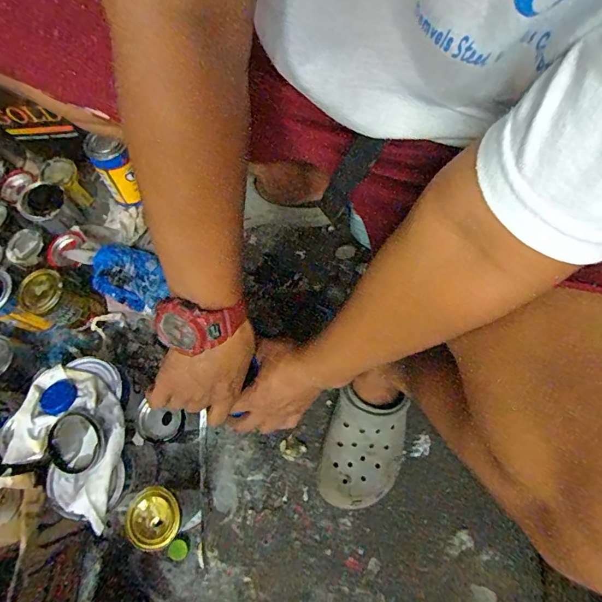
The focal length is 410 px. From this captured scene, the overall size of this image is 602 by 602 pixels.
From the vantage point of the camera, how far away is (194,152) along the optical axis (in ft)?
0.879

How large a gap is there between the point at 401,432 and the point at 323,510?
0.169m

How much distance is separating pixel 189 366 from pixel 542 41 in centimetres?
35.8

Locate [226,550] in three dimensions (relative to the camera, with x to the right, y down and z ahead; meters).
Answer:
(-0.113, 0.380, 0.626)

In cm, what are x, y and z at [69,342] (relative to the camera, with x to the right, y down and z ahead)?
(-41.3, 7.4, 73.4)

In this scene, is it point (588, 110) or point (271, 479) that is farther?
point (271, 479)

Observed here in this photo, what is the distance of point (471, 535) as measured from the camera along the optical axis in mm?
609

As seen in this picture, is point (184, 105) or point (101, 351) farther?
point (101, 351)

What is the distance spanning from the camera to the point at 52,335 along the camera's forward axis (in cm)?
74.4

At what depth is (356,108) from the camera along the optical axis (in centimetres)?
31.2

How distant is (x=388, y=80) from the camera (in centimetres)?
29.4

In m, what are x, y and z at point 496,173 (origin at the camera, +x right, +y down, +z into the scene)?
(0.100, -0.065, 0.209)

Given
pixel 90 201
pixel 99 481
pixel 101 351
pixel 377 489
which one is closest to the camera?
pixel 99 481

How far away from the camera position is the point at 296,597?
0.604m

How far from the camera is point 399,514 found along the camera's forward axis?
0.623 meters

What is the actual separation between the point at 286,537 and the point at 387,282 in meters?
0.500

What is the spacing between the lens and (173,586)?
0.615m

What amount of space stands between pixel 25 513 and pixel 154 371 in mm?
276

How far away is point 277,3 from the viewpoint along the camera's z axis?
0.248m

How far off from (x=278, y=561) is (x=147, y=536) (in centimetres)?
20.7

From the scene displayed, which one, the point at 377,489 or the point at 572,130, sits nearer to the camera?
the point at 572,130

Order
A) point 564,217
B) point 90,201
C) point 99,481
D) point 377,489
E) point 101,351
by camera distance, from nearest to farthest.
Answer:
point 564,217, point 99,481, point 377,489, point 101,351, point 90,201

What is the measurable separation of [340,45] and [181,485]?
61.2 cm
